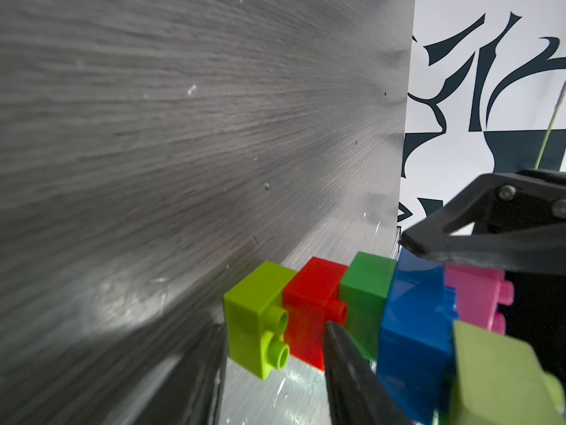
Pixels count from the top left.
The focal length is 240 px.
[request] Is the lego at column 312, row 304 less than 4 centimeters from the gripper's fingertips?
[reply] yep
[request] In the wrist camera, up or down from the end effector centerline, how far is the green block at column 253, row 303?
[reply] 1.5 centimeters up
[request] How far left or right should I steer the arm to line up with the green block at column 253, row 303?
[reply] 0.6 centimeters to the left
